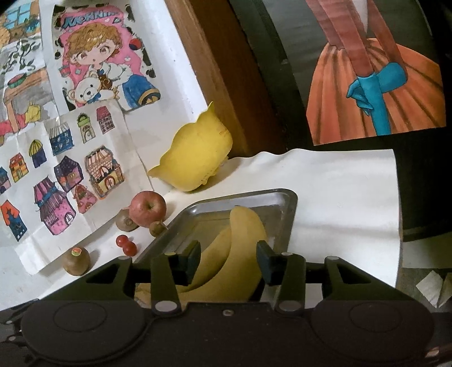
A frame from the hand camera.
(1) Whats the length of the yellow bowl
I need it in cm. Leave out the unit.
Solution: 16.7
